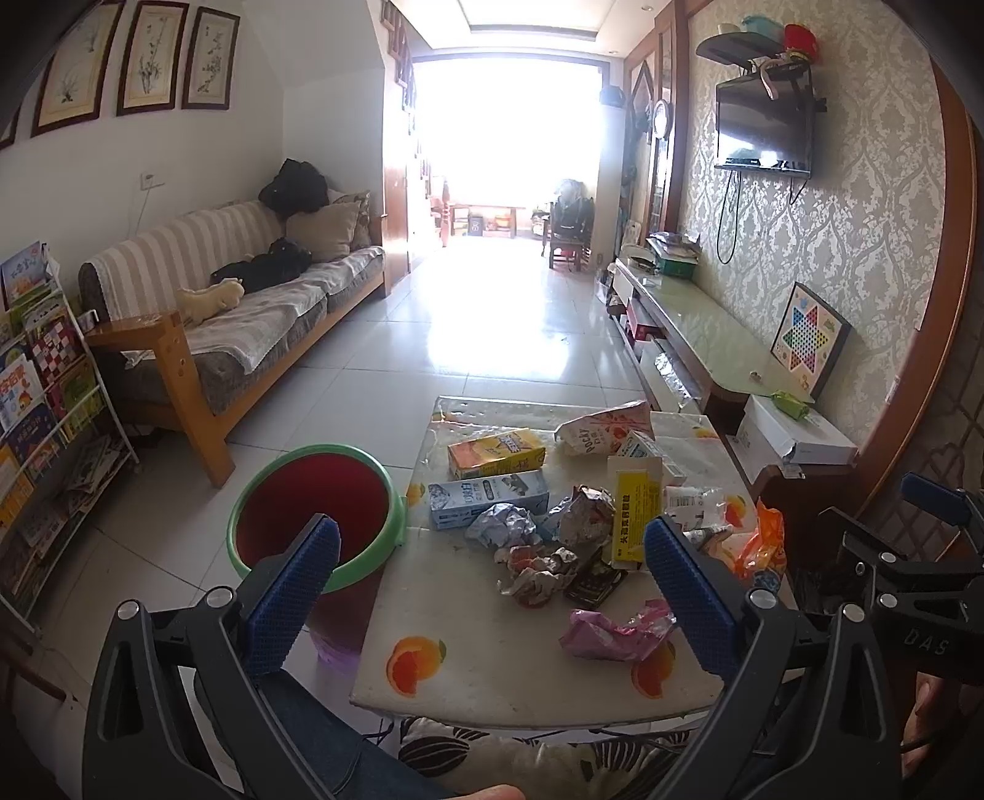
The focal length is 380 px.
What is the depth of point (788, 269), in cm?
99.3
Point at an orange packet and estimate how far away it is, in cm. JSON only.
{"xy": [763, 548], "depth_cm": 36.4}
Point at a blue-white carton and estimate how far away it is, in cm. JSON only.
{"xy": [489, 496], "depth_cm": 46.4}
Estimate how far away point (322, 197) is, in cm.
192.6
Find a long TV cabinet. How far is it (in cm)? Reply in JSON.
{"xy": [695, 327], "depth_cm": 123.6}
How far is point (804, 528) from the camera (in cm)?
73.6
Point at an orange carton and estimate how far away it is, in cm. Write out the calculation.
Pixel: (495, 453)
Endpoints: (450, 460), (545, 447)
Size in the image = √((545 − 450)² + (460 − 447)²) = 96 px
Physical size ≈ 13.9 cm
Distance from the camera = focal length × physical size / size in the image = 380 × 13.9 / 96 = 55.0 cm
